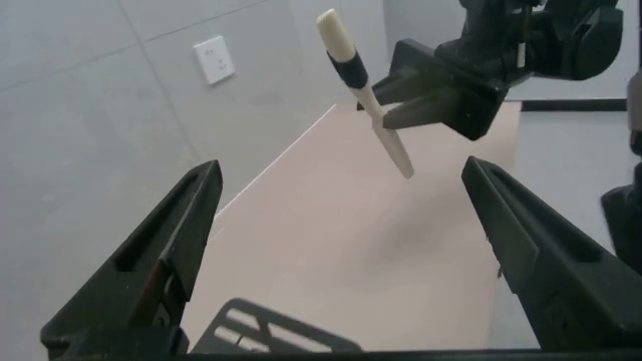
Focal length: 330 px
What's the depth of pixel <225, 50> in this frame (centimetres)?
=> It's 75.7 centimetres away.
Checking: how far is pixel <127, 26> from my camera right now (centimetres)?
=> Approximately 56.2 centimetres.
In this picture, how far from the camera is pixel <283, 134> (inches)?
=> Estimated at 39.1 inches.
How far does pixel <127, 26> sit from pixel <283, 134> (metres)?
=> About 0.499 metres, straight-line.
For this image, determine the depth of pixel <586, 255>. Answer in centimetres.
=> It's about 8.3 centimetres away.
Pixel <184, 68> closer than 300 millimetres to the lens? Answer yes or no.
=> no
